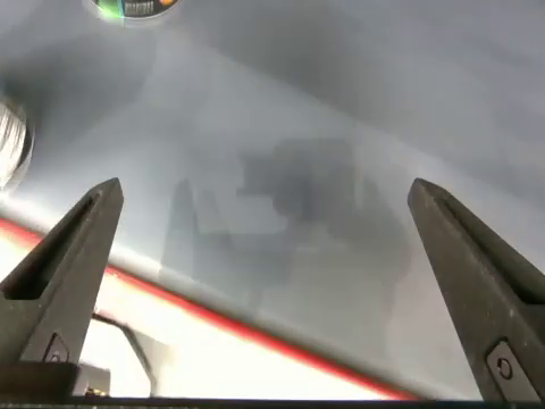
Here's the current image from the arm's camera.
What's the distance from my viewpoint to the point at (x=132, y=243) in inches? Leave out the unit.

8.0

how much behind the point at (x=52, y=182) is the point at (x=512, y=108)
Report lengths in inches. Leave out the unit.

3.8

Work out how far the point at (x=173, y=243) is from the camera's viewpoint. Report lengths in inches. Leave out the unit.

8.2

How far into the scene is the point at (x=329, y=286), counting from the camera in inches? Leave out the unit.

8.9

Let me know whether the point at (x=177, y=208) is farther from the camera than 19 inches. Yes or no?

no

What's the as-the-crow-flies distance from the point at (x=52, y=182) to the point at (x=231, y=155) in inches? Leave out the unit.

4.1

